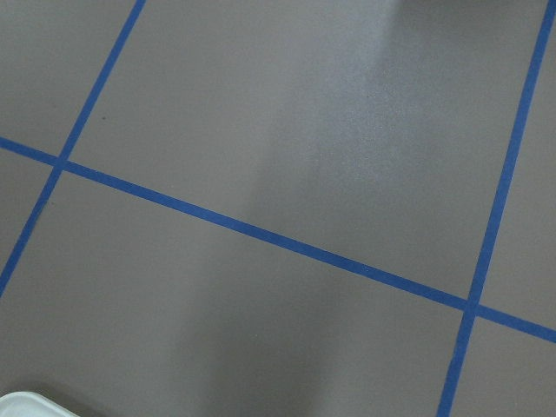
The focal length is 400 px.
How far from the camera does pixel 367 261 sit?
0.35 metres

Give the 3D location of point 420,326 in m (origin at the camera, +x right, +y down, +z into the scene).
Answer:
(0.121, 0.102, 0.342)

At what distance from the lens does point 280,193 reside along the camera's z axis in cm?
37.2

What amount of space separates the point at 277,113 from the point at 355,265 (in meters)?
0.16

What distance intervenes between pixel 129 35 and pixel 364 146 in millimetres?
268

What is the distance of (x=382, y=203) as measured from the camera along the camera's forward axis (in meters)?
0.36

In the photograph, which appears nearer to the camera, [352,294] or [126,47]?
[352,294]

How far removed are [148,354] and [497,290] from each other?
30.7 cm

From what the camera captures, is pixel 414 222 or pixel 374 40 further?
pixel 374 40

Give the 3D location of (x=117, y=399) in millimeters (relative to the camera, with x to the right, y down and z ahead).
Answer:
(-138, 165, 343)

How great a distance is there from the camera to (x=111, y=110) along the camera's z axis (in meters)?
0.40

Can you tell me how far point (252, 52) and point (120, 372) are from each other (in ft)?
1.06

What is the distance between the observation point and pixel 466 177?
36.6 cm

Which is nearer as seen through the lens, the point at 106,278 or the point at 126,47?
the point at 106,278

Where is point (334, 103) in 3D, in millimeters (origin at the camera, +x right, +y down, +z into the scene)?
(54, -100, 388)

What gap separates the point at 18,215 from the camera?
382 millimetres

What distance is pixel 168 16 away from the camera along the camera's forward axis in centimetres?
41.8

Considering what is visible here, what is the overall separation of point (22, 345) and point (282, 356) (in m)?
0.23

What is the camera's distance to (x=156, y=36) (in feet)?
1.36

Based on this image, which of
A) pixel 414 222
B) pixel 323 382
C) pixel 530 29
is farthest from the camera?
pixel 530 29

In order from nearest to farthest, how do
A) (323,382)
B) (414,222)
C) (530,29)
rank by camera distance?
(323,382) → (414,222) → (530,29)

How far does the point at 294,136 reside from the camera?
383mm

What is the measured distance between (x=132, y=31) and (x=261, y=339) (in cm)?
33.5
